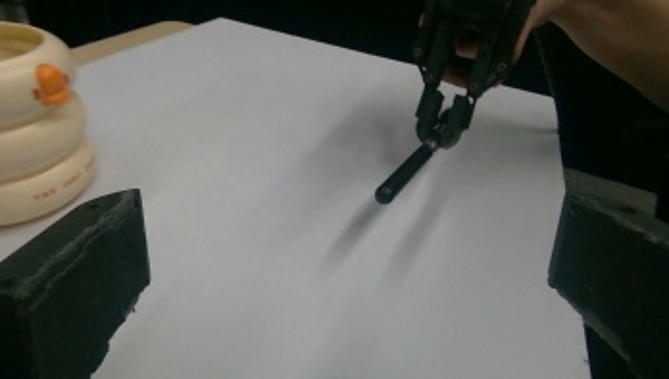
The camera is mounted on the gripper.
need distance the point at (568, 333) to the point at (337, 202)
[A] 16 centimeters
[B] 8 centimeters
[A] 16 centimeters
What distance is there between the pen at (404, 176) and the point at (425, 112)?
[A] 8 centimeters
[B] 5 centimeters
[A] 8 centimeters
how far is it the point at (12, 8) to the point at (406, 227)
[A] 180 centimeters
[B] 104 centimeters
[A] 180 centimeters
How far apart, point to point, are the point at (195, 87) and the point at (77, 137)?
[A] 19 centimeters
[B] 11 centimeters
[A] 19 centimeters
